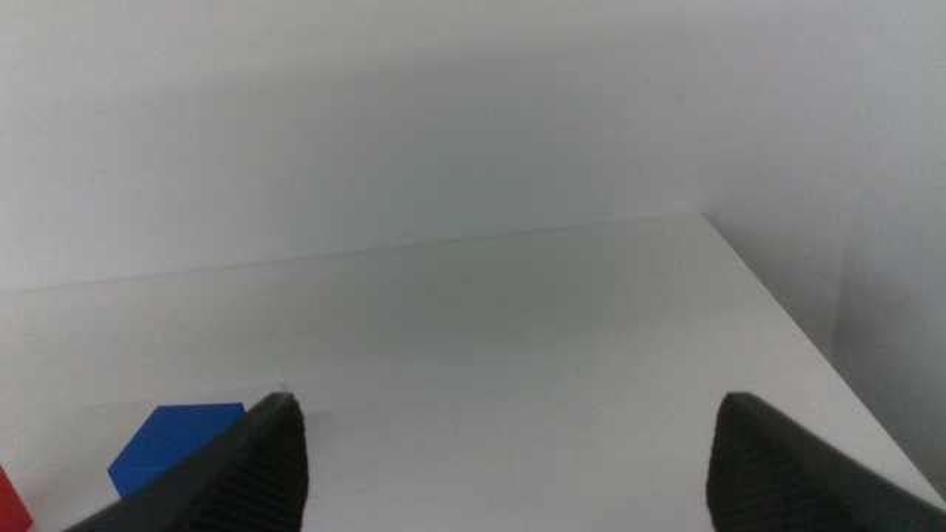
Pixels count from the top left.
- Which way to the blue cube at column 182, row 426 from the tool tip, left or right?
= left
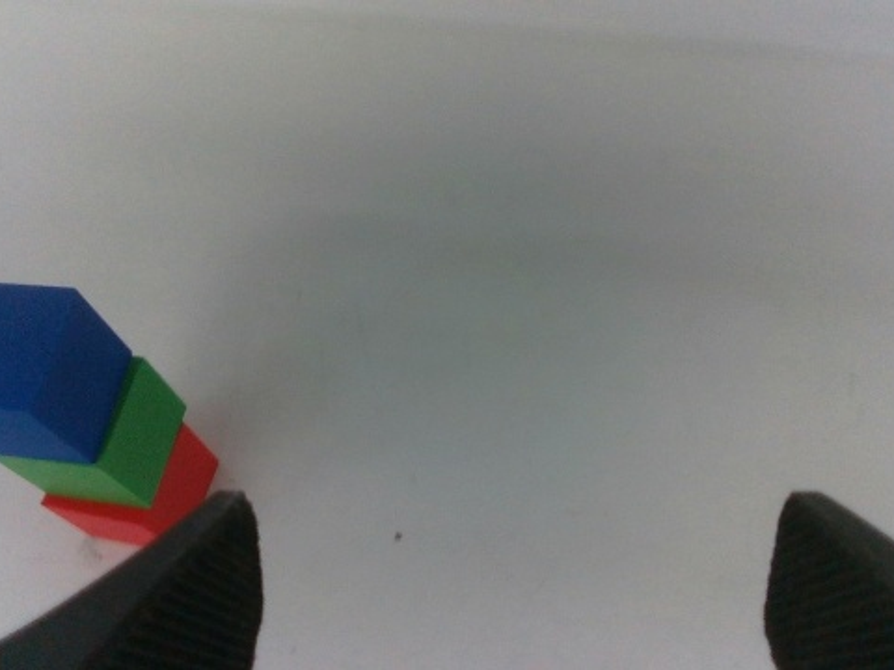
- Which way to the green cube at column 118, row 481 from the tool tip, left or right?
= left
